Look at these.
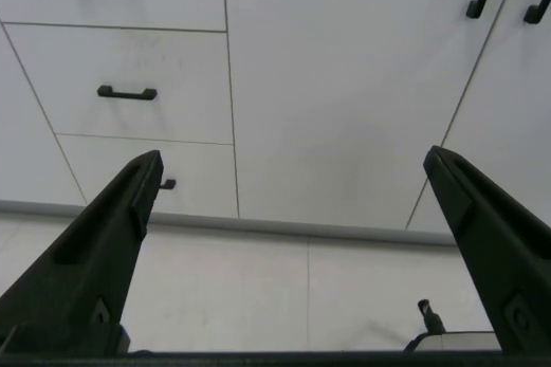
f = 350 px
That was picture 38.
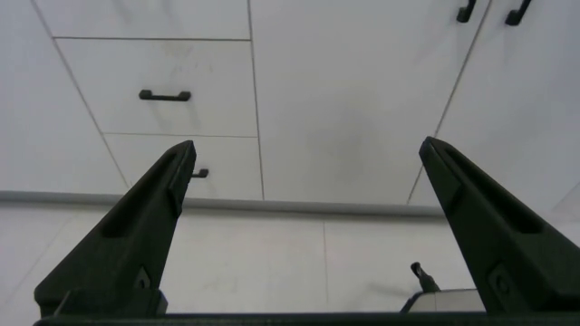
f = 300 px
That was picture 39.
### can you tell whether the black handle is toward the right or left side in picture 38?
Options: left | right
right

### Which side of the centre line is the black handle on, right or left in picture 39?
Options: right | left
left

